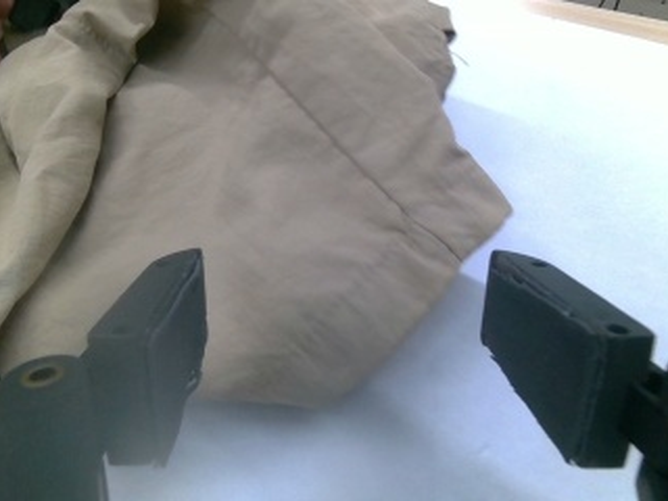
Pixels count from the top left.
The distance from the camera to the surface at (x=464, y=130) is 24 cm.
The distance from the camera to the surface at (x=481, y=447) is 13 cm.
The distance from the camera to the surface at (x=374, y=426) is 14 cm.
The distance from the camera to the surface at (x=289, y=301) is 14 cm.
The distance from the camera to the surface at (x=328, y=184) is 15 cm.
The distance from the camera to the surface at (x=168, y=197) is 17 cm.
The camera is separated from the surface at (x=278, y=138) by 16 cm.
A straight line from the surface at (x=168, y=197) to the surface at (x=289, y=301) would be 7 cm long.
